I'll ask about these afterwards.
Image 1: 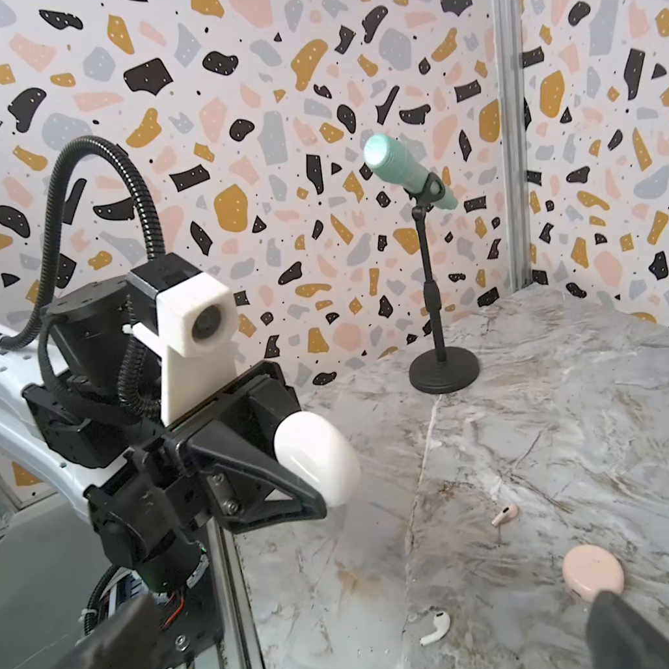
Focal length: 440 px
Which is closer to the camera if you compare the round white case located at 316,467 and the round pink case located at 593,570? The round white case.
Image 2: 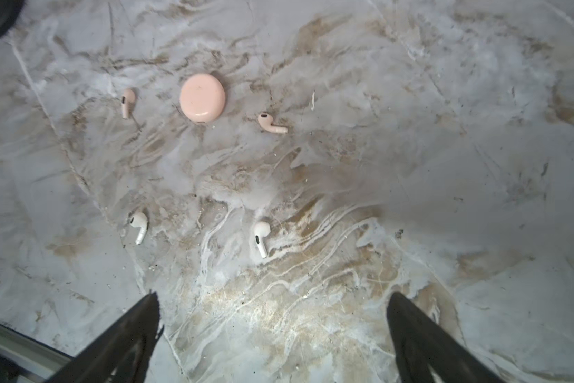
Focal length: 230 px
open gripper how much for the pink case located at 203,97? About 5.0 cm.
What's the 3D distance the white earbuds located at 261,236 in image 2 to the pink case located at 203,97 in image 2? About 14.6 cm.
